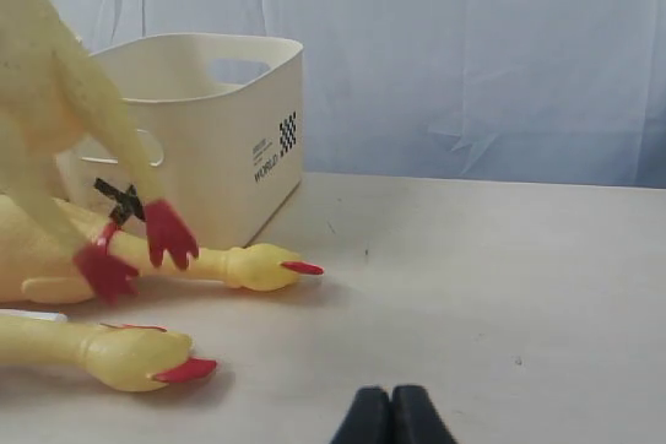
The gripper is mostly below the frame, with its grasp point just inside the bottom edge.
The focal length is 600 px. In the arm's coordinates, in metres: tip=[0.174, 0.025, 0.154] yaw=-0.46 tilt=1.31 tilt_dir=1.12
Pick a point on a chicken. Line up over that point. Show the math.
Chicken: pixel (58, 97)
Spot straight below the gripper: below the picture
Gap right in the picture ≈ -0.169 m
Gap up in the picture ≈ 0.226 m
Picture right, in the arm's axes = (cos(yaw), sin(yaw)) = (cos(-0.46), sin(-0.46)) = (0.896, -0.444)
Picture up, in the arm's axes = (-sin(yaw), cos(yaw)) = (0.444, 0.896)
Move = gap right × picture right + gap up × picture up = -0.169 × (0.896, -0.444) + 0.226 × (0.444, 0.896) = (-0.051, 0.278) m
New position = tip + move = (0.174, 0.025) + (-0.051, 0.278) = (0.123, 0.303) m
Length of the move = √((-0.051)² + 0.278²) = 0.283 m
Already lined up (within 0.02 m)? 0.283 ≥ 0.02, so no
